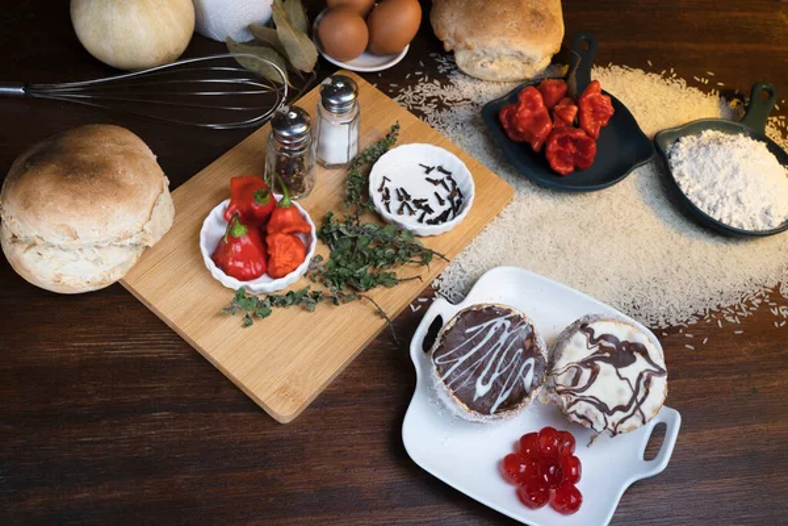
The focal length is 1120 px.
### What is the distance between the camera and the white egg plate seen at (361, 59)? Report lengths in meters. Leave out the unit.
1.120

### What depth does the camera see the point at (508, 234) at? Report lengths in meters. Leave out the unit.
1.040

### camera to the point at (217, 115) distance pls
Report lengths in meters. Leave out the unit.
1.066

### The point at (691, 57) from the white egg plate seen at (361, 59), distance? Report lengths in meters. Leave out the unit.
0.364

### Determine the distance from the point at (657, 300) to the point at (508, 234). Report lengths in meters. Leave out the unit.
0.148

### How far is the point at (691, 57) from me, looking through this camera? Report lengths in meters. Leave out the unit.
1.207

